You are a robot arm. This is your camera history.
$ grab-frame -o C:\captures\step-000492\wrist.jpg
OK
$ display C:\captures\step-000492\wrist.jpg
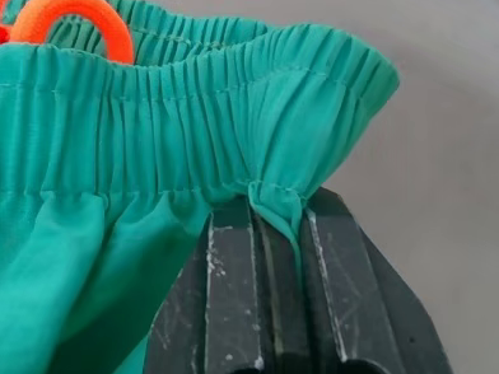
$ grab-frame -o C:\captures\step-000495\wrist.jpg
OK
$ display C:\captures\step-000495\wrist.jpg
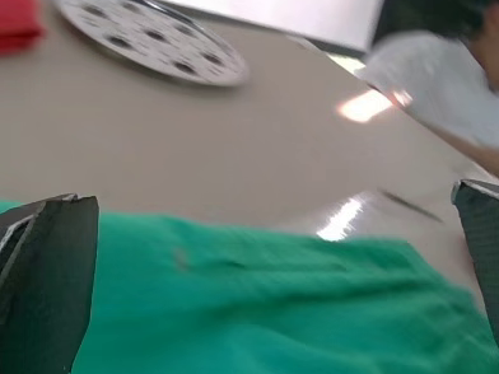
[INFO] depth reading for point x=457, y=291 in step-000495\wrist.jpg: 33.6 cm
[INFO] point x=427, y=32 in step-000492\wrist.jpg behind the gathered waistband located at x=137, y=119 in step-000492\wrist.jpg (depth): 14.2 cm
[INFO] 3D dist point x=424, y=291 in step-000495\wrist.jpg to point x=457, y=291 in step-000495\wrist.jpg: 3.6 cm
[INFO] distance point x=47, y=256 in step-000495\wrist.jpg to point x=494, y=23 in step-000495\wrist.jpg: 100.7 cm
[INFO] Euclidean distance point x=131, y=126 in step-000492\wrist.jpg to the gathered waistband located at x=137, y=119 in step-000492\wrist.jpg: 0.2 cm
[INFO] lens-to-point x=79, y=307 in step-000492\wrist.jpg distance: 8.9 cm
